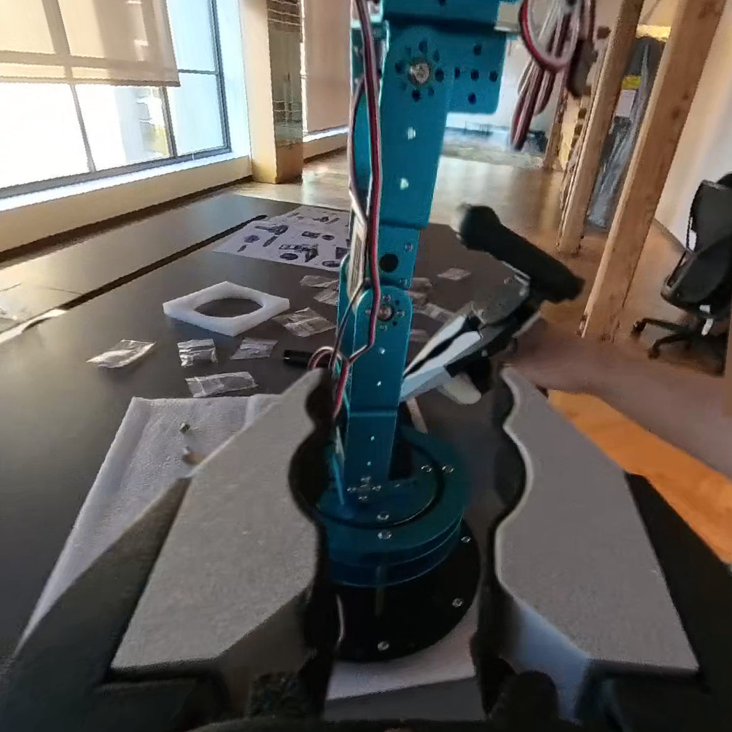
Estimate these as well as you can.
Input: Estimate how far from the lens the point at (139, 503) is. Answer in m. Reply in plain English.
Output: Around 0.38 meters.
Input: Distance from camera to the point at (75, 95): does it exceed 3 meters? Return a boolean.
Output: true
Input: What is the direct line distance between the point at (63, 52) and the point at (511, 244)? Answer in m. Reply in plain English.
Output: About 5.30 meters apart.
